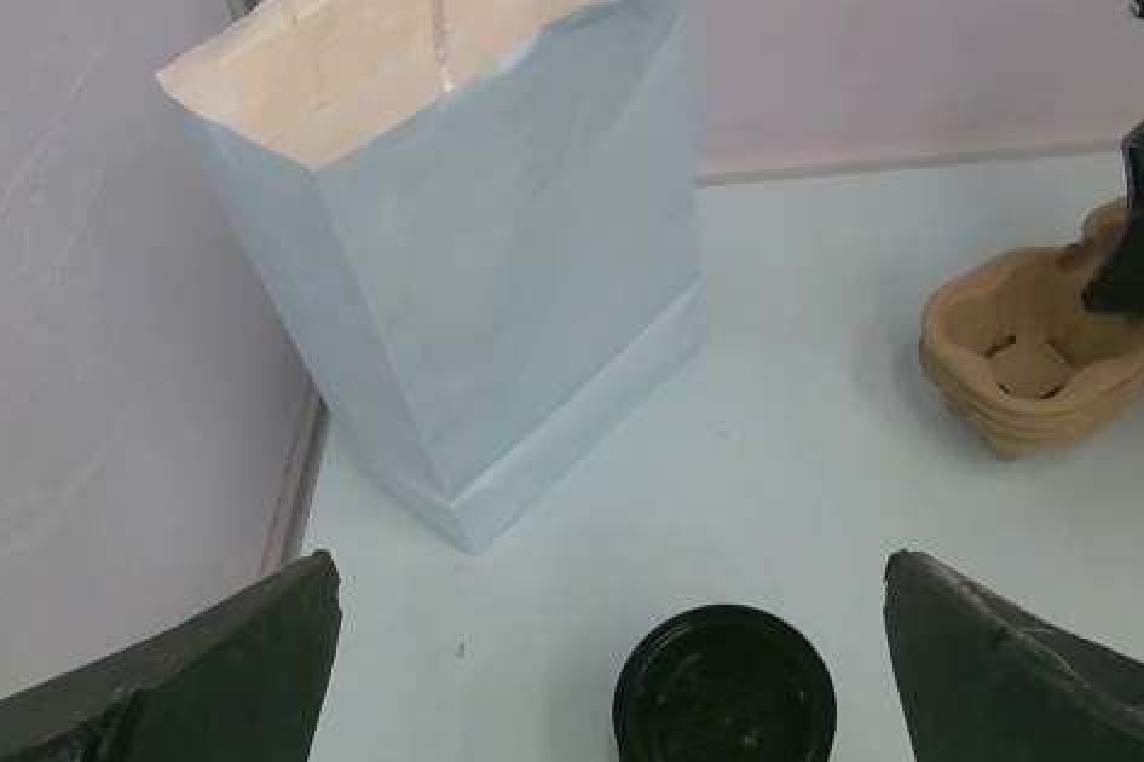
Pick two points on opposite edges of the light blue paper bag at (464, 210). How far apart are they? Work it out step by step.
Physical size ≈ 22.2 cm
Edge pixels: (276, 305), (687, 99)
Size in pixels = √((687 - 276)² + (305 - 99)²) = 460 px
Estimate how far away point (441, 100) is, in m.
0.35
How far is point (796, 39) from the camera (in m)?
0.65
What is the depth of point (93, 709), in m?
0.09
